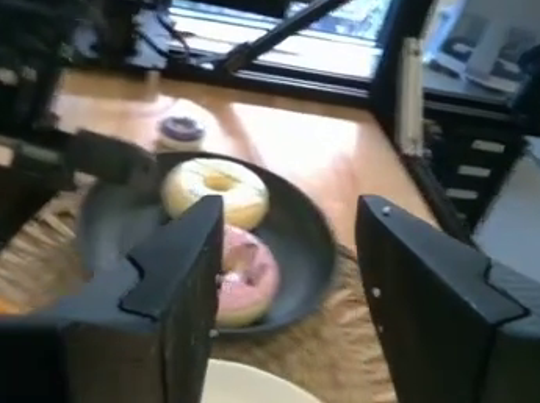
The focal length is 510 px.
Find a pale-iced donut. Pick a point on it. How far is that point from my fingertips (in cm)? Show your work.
Where the fingertips would meet: at (283, 220), depth ≈ 11.0 cm
Pale-iced donut: at (205, 175), depth ≈ 42.2 cm
Forward = object depth − fingertip depth = 42.2 − 11.0 = 31.2 cm
Right of the fingertips ≈ -3.5 cm
Down from the fingertips ≈ 1.7 cm
Straight-line distance = √(forward² + right² + down²) = √(31.2² + (-3.5)² + 1.7²) = 31.4 cm
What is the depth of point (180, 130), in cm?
52.1
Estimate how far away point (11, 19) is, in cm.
23.6
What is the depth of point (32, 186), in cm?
26.8
